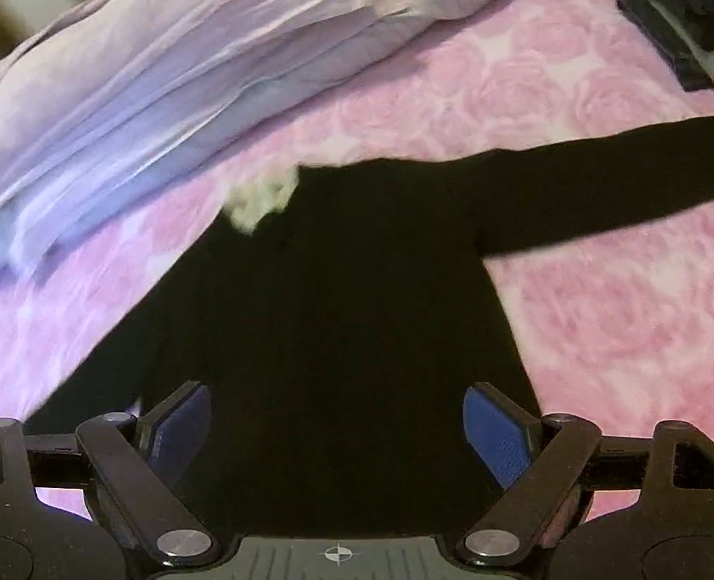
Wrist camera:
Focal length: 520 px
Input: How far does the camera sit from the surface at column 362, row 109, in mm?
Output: 696 millimetres
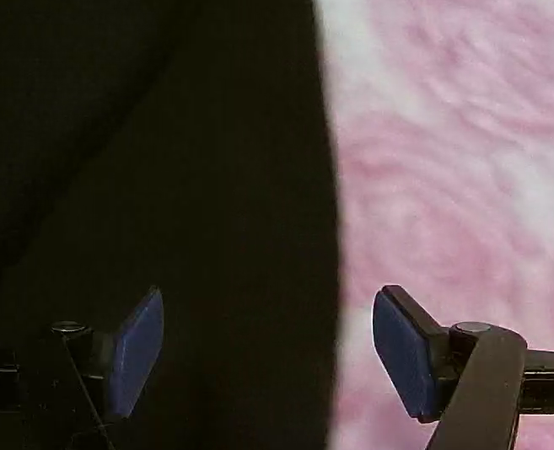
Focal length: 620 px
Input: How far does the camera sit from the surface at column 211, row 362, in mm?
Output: 235 millimetres
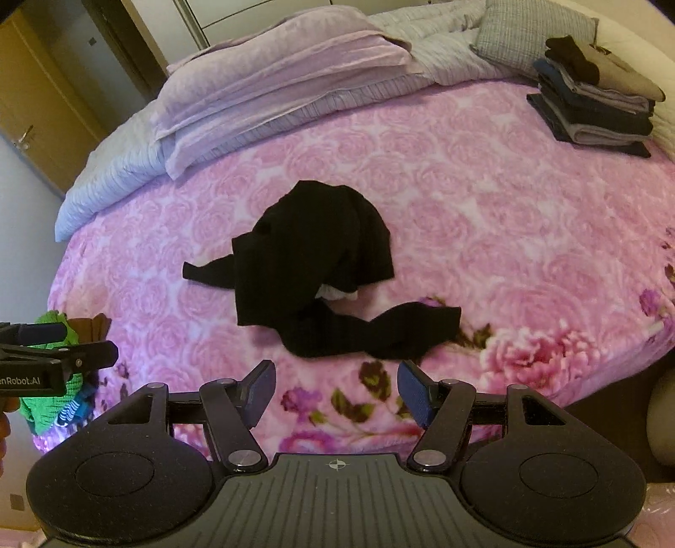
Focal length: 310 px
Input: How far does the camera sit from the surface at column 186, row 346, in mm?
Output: 544 millimetres
